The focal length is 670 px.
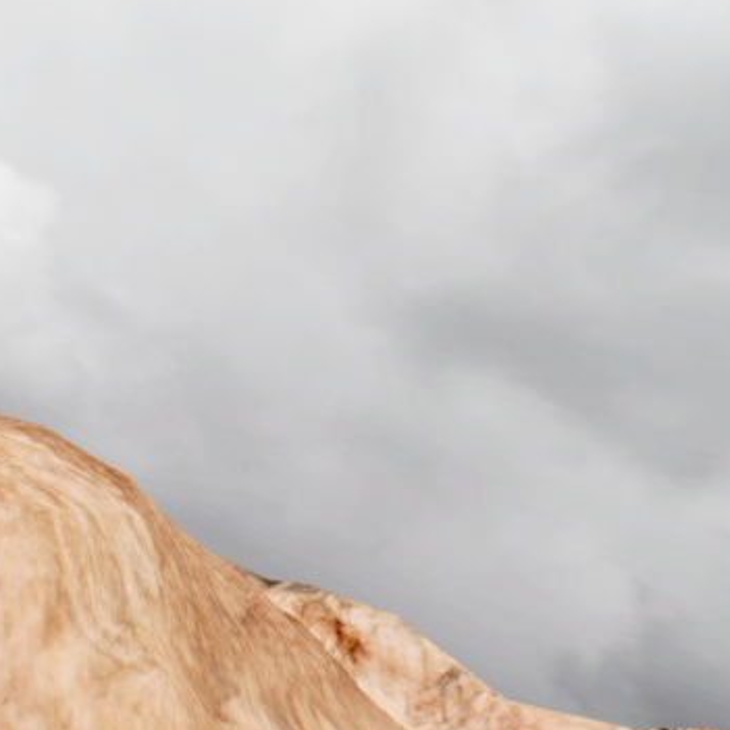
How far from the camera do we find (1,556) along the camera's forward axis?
3.66 m

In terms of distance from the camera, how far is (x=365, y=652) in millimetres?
29368

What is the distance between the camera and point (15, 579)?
144 inches

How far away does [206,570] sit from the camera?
5986mm

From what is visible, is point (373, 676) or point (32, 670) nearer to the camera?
point (32, 670)

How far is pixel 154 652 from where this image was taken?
4173 mm

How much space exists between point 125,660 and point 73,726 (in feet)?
1.73

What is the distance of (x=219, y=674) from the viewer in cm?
512

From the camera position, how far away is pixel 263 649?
6.18 metres

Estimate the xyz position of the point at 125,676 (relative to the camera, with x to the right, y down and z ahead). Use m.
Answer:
(-1.49, 1.95, 3.81)

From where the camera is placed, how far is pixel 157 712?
3827 millimetres

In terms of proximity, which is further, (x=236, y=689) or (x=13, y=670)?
(x=236, y=689)

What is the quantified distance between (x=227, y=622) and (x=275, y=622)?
1047 mm

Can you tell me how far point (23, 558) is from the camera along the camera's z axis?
3781 millimetres

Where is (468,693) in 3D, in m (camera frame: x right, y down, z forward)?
(4.45, 14.82, 29.13)

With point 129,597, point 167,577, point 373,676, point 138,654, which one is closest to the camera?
point 138,654

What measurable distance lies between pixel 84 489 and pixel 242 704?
2.22m

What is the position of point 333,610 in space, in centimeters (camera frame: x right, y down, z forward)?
(-165, 1192, 3084)

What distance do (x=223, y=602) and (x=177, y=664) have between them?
55.5 inches

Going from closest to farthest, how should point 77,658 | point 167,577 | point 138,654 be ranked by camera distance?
point 77,658 < point 138,654 < point 167,577

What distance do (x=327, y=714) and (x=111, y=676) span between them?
10.7 feet

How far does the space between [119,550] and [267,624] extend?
2412 mm

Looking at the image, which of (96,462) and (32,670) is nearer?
(32,670)
